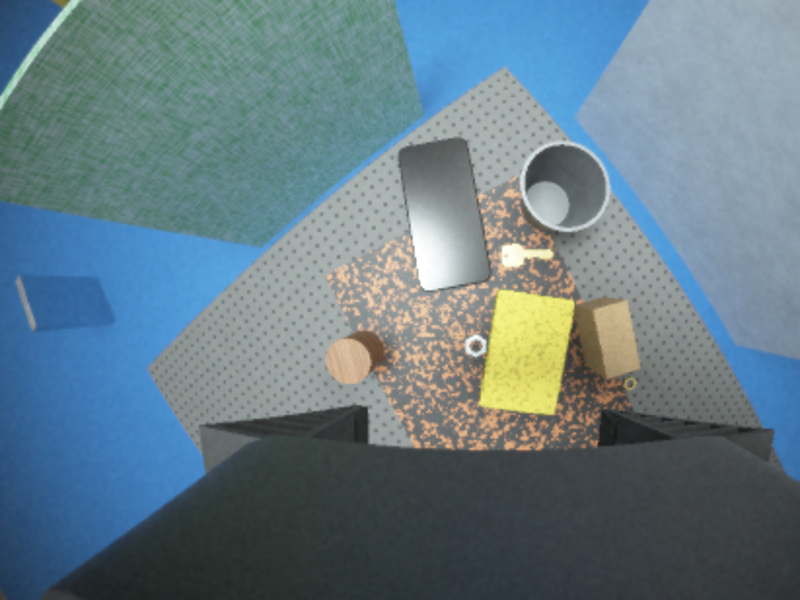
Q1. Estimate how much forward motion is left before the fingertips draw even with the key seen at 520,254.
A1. 0.248m

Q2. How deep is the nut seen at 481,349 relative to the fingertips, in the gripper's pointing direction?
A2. 0.240m

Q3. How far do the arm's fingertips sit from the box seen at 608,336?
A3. 0.214m

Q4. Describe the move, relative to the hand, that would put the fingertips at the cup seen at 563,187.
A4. 0.090m to the right, 0.148m up and 0.244m forward

